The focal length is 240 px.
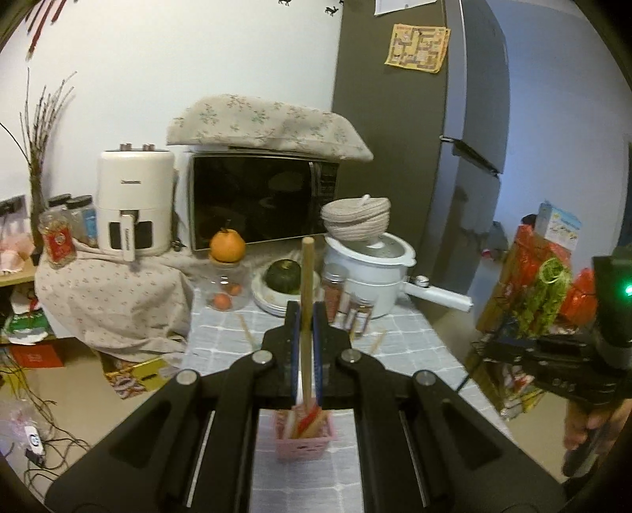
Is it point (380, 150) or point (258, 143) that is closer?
point (258, 143)

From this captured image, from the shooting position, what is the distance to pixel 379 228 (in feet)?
1.817

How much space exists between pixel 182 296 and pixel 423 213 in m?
0.748

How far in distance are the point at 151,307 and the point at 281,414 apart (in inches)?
18.53

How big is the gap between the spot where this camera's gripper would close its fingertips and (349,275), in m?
0.430

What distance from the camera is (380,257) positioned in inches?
21.83

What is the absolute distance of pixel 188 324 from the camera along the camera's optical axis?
611 mm

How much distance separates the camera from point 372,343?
518 mm

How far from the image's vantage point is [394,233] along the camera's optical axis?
0.804 meters

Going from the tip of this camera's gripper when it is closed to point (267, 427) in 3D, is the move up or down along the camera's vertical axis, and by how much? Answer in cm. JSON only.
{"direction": "down", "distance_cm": 24.9}

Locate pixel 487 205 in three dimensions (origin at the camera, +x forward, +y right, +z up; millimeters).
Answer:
(912, 871, 209)

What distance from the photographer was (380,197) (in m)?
0.838

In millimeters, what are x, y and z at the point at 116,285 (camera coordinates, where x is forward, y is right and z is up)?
(473, -478, -93)

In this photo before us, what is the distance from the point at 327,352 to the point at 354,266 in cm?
46.2

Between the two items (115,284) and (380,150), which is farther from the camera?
(380,150)

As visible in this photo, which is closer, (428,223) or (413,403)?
(413,403)

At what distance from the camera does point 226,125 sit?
1.558 ft

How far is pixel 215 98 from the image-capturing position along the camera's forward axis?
1.451 feet

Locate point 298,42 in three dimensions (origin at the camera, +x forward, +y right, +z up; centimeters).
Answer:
(75.3, -3.0, 87.4)

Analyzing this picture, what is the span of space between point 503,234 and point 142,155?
303.4cm

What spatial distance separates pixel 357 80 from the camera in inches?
31.76

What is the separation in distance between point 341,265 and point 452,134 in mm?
509

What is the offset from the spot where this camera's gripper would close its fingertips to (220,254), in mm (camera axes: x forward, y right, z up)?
(384, -188, 21)

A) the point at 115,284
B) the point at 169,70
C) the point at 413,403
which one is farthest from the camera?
the point at 169,70

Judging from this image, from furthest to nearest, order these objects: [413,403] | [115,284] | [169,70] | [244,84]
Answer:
[244,84] → [169,70] → [115,284] → [413,403]

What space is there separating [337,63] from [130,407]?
61.04 inches

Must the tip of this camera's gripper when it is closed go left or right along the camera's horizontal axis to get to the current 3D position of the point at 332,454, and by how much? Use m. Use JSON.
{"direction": "right", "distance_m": 0.041}
